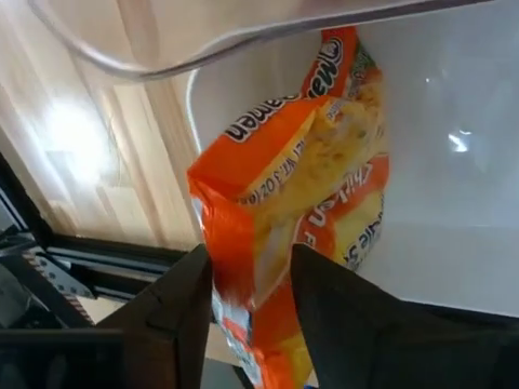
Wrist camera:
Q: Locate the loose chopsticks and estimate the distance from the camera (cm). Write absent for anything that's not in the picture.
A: absent
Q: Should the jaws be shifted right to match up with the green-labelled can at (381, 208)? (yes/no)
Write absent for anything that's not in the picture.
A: absent
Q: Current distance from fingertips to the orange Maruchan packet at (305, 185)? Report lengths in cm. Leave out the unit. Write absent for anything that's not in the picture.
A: 2.8
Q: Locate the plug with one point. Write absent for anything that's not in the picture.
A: absent
